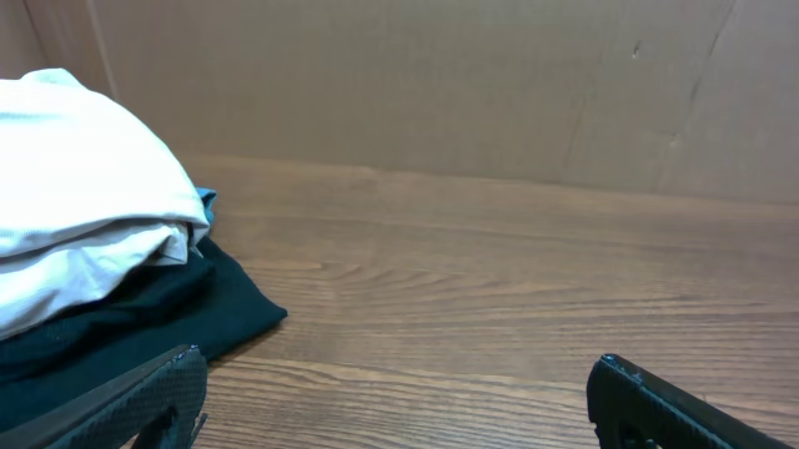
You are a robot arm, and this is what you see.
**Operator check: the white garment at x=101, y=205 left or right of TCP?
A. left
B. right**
A.

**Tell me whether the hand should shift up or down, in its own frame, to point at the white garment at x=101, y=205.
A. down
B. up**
A.

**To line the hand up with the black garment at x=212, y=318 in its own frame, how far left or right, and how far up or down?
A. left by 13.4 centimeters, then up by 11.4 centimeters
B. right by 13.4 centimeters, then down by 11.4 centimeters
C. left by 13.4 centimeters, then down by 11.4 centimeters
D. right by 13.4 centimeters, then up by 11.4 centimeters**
C.

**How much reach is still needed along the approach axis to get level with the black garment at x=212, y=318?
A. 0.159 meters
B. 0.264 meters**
A.

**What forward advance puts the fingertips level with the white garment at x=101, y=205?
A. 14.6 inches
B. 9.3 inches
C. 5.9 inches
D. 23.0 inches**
C.

